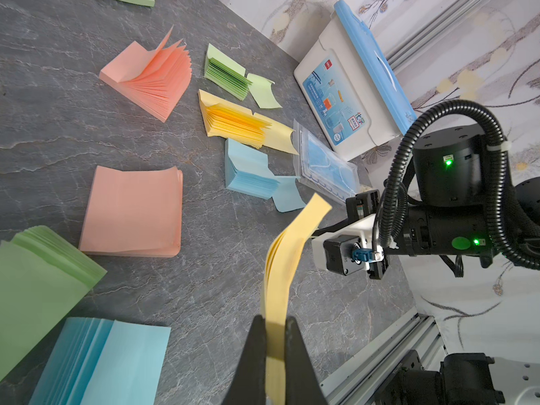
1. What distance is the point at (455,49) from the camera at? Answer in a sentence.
In this image, the depth of the point at (455,49) is roughly 0.661 meters.
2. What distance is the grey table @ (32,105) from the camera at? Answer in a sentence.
In this image, the depth of the grey table @ (32,105) is roughly 0.204 meters.
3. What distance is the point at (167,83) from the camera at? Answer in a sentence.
In this image, the depth of the point at (167,83) is roughly 0.256 meters.
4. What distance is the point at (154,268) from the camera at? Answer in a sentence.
In this image, the depth of the point at (154,268) is roughly 0.223 meters.
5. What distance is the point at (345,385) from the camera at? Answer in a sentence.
In this image, the depth of the point at (345,385) is roughly 0.328 meters.
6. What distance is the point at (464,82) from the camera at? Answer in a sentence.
In this image, the depth of the point at (464,82) is roughly 0.638 meters.
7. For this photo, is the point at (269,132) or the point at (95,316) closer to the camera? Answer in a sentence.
Of the point at (269,132) and the point at (95,316), the camera is closer to the point at (95,316).
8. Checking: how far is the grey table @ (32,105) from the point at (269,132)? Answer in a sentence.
Taking depth into account, the grey table @ (32,105) and the point at (269,132) are 0.306 meters apart.
